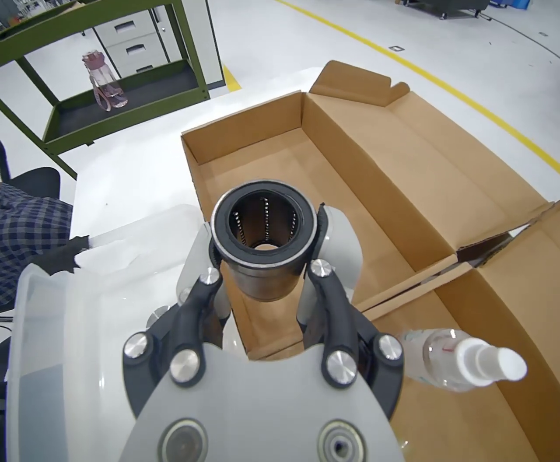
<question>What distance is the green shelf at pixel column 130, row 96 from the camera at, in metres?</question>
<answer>0.932 m, roughly.</answer>
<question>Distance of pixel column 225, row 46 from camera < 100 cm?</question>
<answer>no</answer>
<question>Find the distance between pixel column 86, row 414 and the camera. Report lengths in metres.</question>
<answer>Around 0.214 m.</answer>
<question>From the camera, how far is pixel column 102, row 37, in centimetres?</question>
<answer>Depth: 137.5 cm.</answer>
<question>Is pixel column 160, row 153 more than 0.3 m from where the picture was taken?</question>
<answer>yes</answer>
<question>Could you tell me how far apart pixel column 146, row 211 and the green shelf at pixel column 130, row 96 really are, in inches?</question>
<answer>It's about 36.4 in.</answer>
